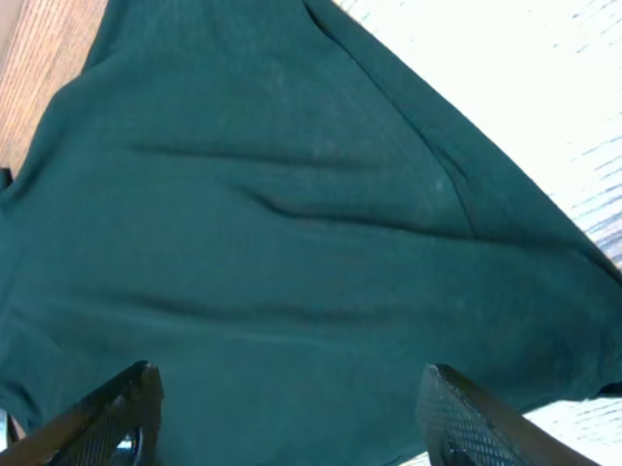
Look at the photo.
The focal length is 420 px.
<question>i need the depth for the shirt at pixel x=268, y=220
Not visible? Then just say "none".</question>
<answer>The distance from the camera to the shirt at pixel x=268, y=220 is 28.9 centimetres.</answer>
